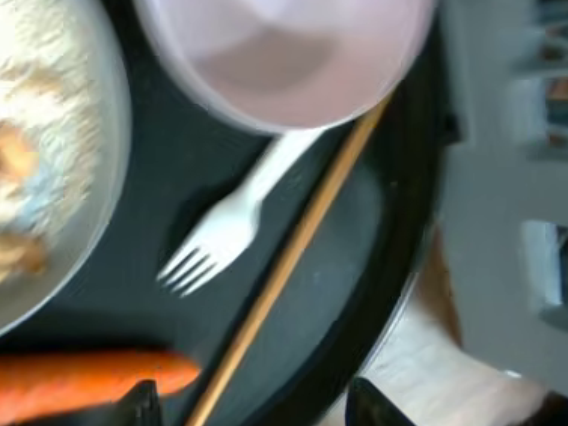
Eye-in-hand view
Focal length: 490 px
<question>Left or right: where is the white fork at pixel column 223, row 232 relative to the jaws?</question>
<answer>Hmm, left.</answer>
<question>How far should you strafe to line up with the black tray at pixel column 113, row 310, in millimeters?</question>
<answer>That's 68 millimeters to the left.</answer>
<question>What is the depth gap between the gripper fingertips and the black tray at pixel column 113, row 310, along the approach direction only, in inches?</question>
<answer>Close to 4.8 inches.</answer>
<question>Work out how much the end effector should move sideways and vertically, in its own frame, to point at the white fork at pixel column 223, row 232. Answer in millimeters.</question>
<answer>Move the gripper 15 millimeters to the left and 30 millimeters down.</answer>
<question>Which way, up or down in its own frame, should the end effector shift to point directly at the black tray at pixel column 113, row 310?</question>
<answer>For pointing at the black tray at pixel column 113, row 310, the required vertical shift in the gripper's own frame is down.</answer>
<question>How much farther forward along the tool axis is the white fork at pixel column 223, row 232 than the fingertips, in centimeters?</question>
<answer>About 13.7 centimeters, forward only.</answer>
